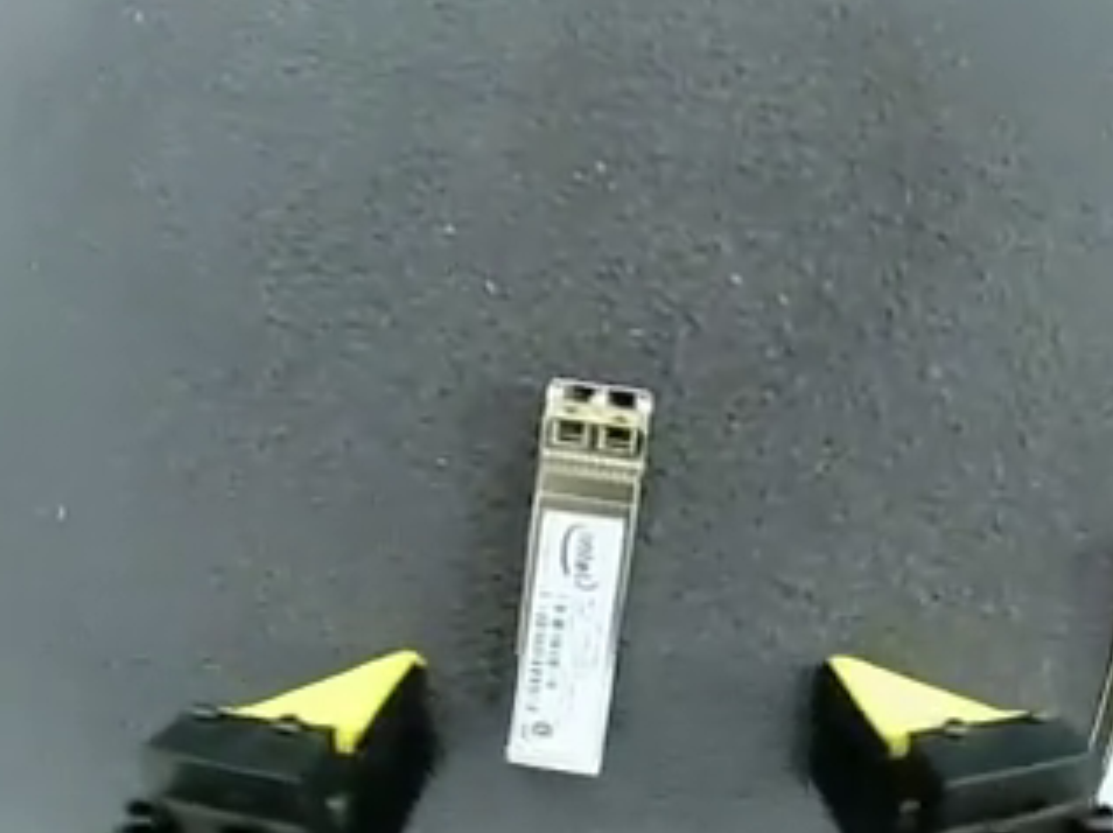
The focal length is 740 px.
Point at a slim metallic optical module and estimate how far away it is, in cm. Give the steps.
Location: (596, 425)
Edges: (527, 572), (624, 583)
Apparent size = sqrt((624 - 527)^2 + (583 - 572)^2) = 98 px
True size: about 1.4 cm
Distance from the camera = focal length * true size / apparent size = 740 * 1.4 / 98 = 10.6 cm
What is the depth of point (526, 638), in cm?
10.0
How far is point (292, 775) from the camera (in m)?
0.068
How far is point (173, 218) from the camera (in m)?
0.109
